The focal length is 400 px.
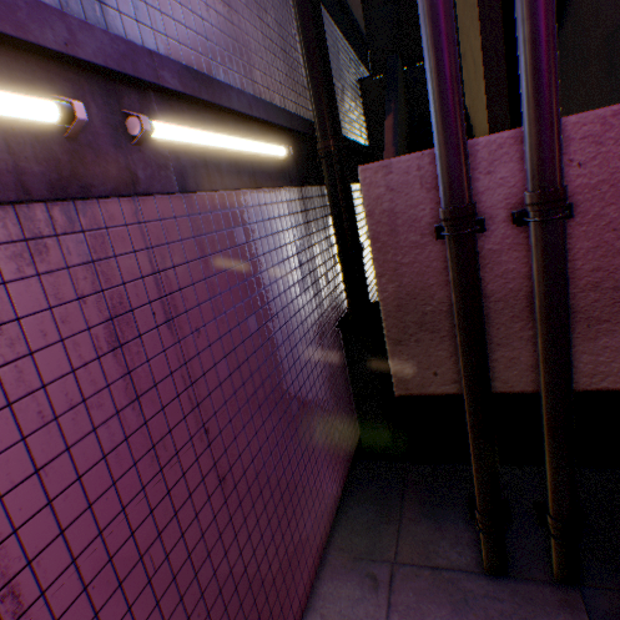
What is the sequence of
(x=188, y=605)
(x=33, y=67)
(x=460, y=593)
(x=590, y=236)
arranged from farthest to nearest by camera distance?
(x=460, y=593), (x=590, y=236), (x=188, y=605), (x=33, y=67)

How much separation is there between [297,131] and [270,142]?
0.74 meters

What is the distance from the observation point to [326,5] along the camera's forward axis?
6.86 m

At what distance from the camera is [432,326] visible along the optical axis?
347cm

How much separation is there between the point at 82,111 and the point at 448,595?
429 cm

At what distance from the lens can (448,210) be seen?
275cm

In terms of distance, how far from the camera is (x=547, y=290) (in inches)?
108

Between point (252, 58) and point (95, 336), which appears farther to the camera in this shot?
point (252, 58)

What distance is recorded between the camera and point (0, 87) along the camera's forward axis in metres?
1.46

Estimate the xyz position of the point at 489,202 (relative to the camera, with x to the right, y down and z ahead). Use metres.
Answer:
(1.36, -0.81, 3.06)

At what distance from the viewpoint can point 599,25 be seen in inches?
199

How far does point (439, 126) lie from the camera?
104 inches

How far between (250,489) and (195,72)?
9.48ft

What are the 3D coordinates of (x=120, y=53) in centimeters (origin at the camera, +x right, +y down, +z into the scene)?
(-95, -129, 197)

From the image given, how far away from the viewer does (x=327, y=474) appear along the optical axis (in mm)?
4458

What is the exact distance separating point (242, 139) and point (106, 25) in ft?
4.53

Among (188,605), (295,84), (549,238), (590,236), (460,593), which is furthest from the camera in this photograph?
(295,84)

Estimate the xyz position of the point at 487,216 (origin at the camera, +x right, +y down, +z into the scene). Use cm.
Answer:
(135, -72, 309)

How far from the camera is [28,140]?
155 centimetres

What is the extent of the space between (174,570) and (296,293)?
264cm

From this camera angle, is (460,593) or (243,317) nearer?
(243,317)

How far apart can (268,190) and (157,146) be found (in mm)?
1570

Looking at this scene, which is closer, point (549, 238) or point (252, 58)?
point (549, 238)
